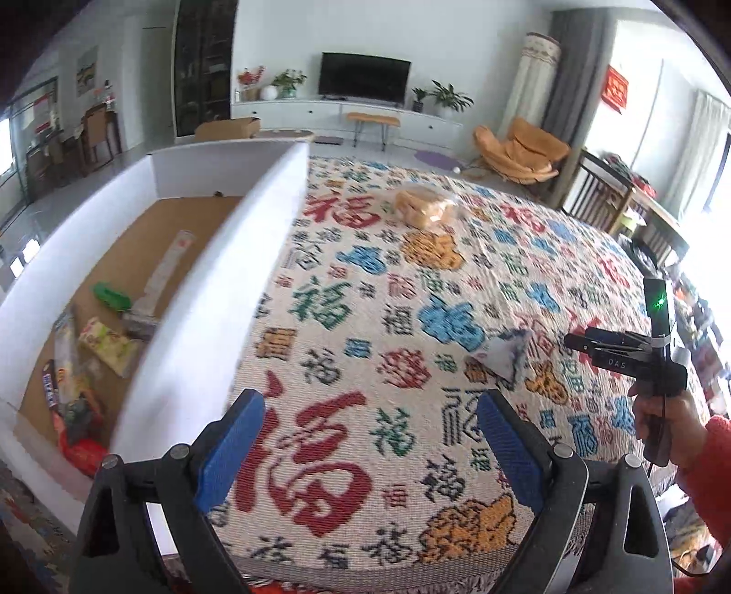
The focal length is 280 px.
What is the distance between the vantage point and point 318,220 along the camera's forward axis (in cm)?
38.6

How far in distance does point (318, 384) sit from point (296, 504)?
10.0 cm

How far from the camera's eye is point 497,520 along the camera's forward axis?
0.161 metres

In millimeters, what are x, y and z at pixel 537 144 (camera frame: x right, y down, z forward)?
(1430, -1444, 1753)

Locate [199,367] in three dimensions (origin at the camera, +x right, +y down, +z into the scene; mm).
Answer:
(-105, 33, 150)

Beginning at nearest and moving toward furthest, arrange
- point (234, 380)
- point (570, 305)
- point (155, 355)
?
point (155, 355) → point (234, 380) → point (570, 305)

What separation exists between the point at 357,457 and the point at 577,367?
0.922 ft

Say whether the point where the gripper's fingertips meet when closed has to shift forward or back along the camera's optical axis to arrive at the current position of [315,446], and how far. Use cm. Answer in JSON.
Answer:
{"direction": "forward", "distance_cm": 6.0}

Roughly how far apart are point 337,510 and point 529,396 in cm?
20.5

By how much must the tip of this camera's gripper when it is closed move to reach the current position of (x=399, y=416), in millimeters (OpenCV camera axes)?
(25, 48, 86)

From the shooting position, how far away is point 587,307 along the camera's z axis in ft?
1.182

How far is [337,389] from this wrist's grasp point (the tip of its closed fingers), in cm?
10.2

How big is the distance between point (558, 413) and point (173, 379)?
0.324 m

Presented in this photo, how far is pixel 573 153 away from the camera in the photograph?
5.424 ft

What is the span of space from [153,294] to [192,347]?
0.188m

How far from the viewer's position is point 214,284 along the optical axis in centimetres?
16.0

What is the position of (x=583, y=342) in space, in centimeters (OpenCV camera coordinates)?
(24.9, 3.2, 25.7)

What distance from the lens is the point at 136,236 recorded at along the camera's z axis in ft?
1.027

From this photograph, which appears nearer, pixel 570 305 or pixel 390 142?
pixel 570 305

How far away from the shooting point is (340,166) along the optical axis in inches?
21.53

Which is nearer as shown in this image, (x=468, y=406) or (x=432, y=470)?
(x=432, y=470)

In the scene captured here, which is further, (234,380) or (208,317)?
(234,380)

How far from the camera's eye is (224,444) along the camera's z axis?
0.237 feet

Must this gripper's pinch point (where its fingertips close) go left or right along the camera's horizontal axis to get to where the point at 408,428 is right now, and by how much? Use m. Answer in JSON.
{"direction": "right", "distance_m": 0.031}

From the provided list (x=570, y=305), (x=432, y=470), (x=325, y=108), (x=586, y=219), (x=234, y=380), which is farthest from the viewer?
(x=325, y=108)

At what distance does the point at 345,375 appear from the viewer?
23.5 centimetres

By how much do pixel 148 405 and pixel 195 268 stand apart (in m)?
0.093
